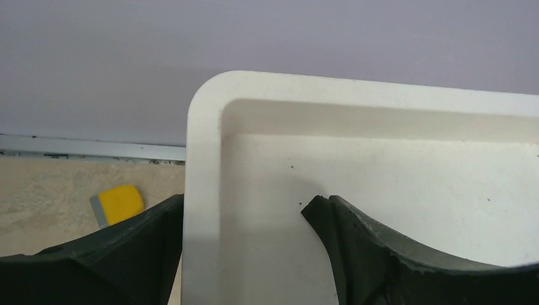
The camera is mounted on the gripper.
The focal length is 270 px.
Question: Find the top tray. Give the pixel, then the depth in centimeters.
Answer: x=203, y=158, 12.0 cm

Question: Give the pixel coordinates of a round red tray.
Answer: I can't answer that: there isn't a round red tray in the photo.

